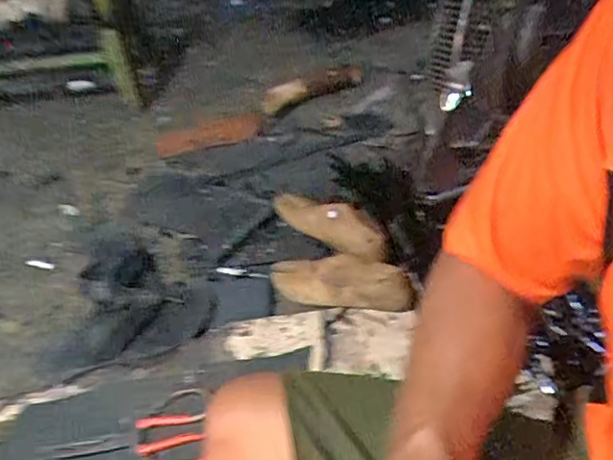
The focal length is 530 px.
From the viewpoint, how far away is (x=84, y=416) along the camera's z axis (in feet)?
2.345

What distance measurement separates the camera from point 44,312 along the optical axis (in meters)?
0.889

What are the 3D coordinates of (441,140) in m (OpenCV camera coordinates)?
(0.225, -0.149, 0.880)

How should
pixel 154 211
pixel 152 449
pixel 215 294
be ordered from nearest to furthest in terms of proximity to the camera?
pixel 152 449 < pixel 215 294 < pixel 154 211

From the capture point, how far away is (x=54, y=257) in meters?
0.966

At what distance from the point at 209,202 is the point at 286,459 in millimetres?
564

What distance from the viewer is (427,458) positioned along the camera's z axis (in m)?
0.286

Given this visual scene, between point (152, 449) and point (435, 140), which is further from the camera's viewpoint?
point (435, 140)

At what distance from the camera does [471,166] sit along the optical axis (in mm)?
944

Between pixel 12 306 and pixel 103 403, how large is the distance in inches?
11.31

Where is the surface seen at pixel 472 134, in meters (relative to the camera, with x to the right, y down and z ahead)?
(0.284, -0.165, 0.903)

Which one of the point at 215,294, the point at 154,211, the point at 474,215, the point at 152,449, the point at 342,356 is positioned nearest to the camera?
the point at 474,215

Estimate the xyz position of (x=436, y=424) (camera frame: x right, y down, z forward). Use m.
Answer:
(0.074, 0.111, 0.300)

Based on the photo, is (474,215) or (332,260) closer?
(474,215)

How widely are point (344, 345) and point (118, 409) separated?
0.311m

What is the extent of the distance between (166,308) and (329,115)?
1.278 feet

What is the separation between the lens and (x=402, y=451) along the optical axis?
0.973 ft

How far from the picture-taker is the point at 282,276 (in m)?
0.838

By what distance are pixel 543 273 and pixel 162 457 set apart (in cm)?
53.1

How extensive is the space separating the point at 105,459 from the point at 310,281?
35.5cm

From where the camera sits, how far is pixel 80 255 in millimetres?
977

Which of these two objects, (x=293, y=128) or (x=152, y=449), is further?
(x=293, y=128)

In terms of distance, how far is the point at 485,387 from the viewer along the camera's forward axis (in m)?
0.336
